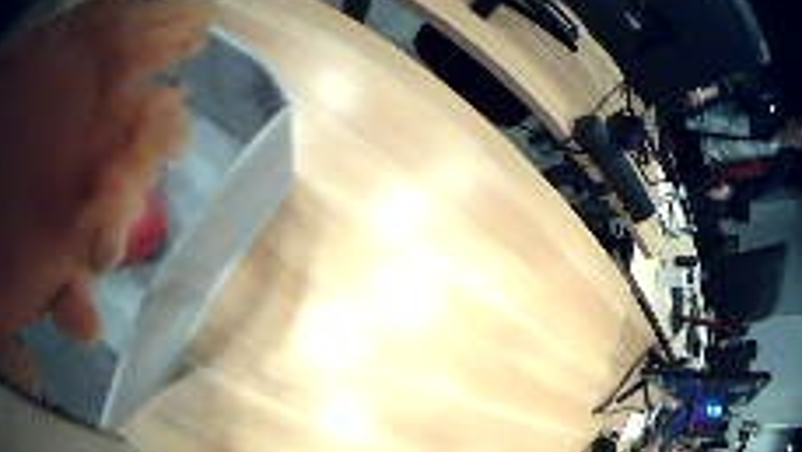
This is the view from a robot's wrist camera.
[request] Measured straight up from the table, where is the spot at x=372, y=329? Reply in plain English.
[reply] Relative to the table, the height of the spot at x=372, y=329 is 0.0 cm.
